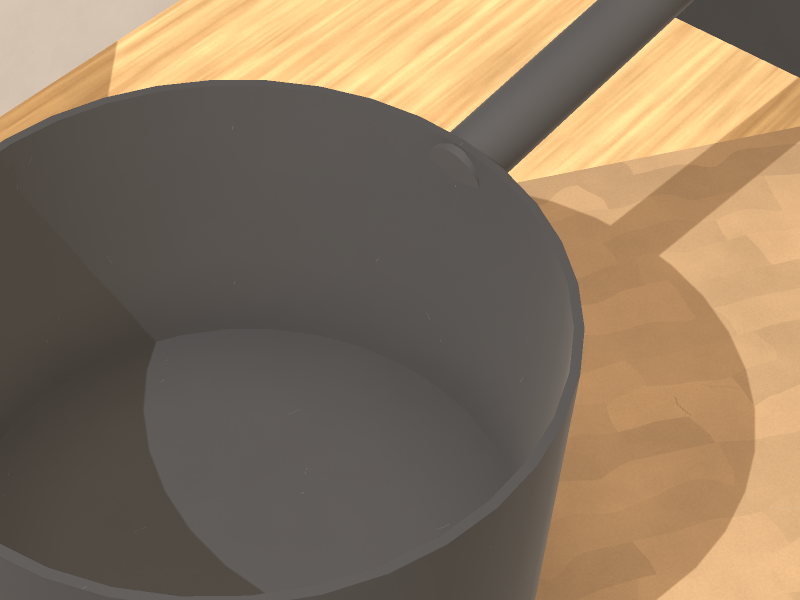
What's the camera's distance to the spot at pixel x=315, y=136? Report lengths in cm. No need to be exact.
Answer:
~57 cm
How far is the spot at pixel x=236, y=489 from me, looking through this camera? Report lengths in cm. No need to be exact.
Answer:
~59 cm
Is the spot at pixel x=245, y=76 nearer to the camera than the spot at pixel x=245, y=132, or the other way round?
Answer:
the spot at pixel x=245, y=132
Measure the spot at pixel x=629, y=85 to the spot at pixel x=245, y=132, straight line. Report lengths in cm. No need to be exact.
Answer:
~23 cm
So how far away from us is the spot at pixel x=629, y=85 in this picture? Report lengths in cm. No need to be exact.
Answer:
~75 cm
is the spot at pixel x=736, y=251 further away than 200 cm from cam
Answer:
no
